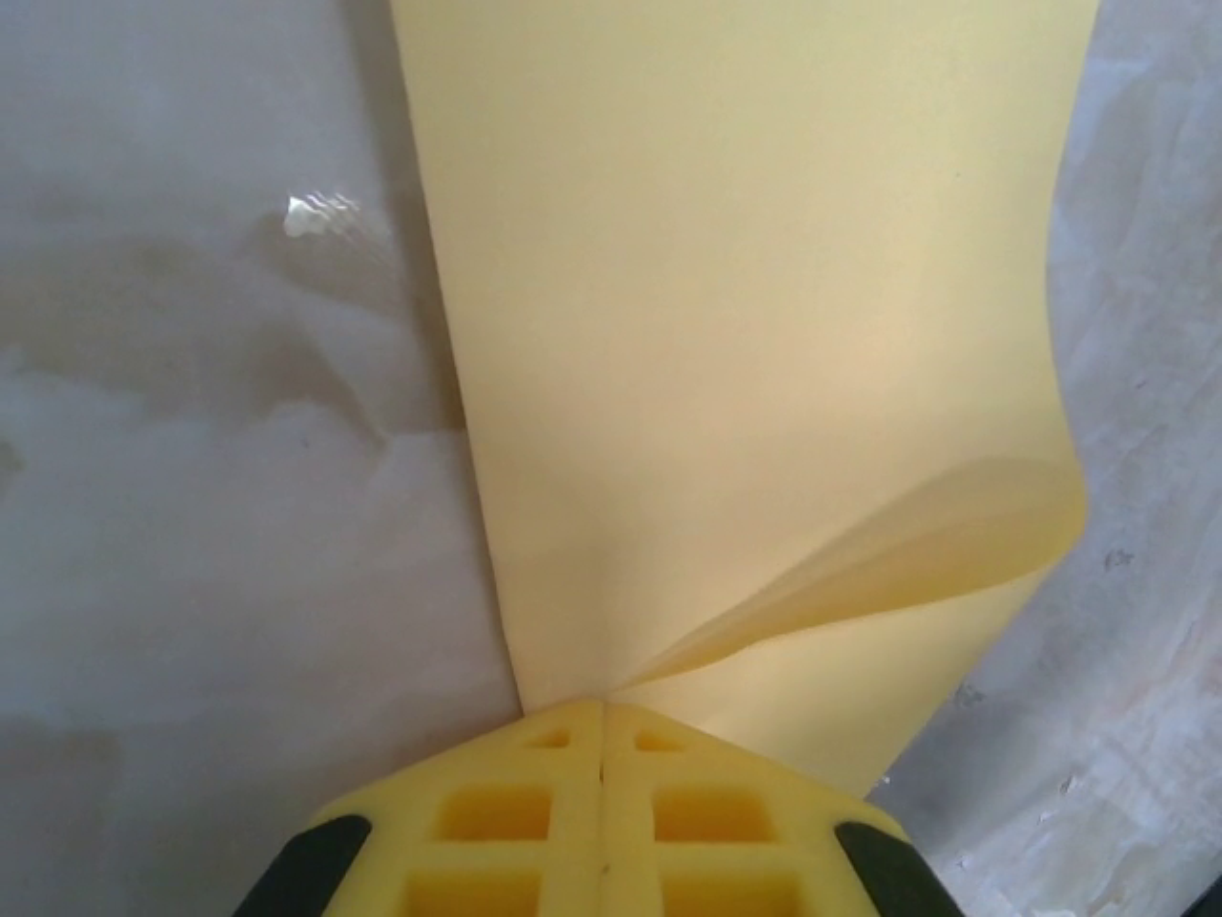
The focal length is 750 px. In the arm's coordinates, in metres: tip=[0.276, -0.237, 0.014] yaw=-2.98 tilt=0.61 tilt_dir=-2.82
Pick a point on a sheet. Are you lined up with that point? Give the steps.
Sheet: at (764, 325)
Going straight down, the gripper lands at: (597, 731)
Offset right in the picture ≈ 0.024 m
Offset up in the picture ≈ 0.049 m
Picture right, in the arm's axes = (cos(yaw), sin(yaw)) = (cos(-2.98), sin(-2.98)) = (-0.987, -0.161)
Picture up, in the arm's axes = (-sin(yaw), cos(yaw)) = (0.161, -0.987)
Move = offset right × picture right + offset up × picture up = 0.024 × (-0.987, -0.161) + 0.049 × (0.161, -0.987) = (-0.016, -0.052) m
New position = tip + move = (0.276, -0.237) + (-0.016, -0.052) = (0.260, -0.289) m
Distance to move = √((-0.016)² + (-0.052)²) = 0.054 m
Lined up (within 0.02 m)? 0.054 ≥ 0.02, so no
